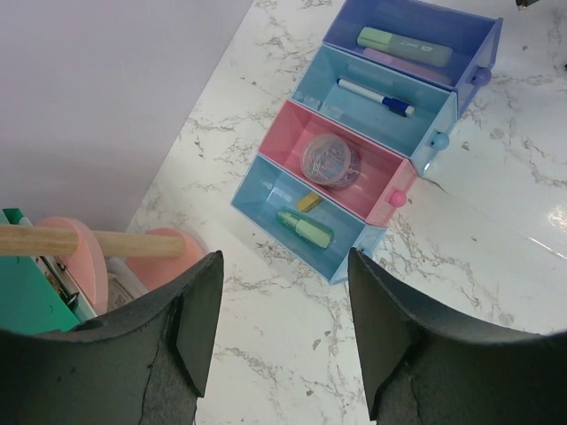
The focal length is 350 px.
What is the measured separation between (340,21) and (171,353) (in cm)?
42.7

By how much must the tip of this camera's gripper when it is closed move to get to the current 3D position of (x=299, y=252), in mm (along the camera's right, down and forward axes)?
(14, 25, 241)

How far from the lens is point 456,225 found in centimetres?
38.0

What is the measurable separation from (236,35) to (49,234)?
40.7 cm

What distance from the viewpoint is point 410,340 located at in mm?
72

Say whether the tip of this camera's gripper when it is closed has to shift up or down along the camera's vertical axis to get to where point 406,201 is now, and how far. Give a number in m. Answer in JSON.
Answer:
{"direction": "up", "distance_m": 0.033}

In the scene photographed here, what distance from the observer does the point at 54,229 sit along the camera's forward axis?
35.5 cm

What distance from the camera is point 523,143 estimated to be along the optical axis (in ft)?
1.182

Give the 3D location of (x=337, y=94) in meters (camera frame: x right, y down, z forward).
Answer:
(0.066, -0.159, 0.462)

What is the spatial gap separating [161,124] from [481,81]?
1.486 ft

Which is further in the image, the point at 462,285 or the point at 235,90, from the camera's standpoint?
the point at 235,90

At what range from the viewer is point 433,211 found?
0.393 metres

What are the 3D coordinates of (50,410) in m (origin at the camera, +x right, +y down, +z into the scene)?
(-0.032, 0.027, 0.047)

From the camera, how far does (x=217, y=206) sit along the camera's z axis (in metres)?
0.536

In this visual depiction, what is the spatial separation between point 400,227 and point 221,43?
15.95 inches

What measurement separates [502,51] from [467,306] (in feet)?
0.926

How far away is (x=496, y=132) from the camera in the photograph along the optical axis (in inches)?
14.68

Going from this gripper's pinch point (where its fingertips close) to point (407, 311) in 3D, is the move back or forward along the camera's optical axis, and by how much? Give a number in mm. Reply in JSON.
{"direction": "back", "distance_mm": 66}

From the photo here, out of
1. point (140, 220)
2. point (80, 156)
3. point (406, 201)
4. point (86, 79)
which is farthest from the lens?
point (140, 220)

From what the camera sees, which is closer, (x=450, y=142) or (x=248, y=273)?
(x=450, y=142)

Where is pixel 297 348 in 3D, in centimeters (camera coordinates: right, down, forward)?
(1.1, 17.5, 44.9)

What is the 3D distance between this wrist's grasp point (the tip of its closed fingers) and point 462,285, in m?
0.297

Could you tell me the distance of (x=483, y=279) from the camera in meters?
0.363

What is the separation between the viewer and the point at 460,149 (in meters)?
0.388

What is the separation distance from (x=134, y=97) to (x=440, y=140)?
0.418 metres

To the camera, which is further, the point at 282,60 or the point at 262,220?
the point at 282,60

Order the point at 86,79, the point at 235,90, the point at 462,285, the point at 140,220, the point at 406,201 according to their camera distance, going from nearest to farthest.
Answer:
the point at 462,285 < the point at 406,201 < the point at 86,79 < the point at 235,90 < the point at 140,220
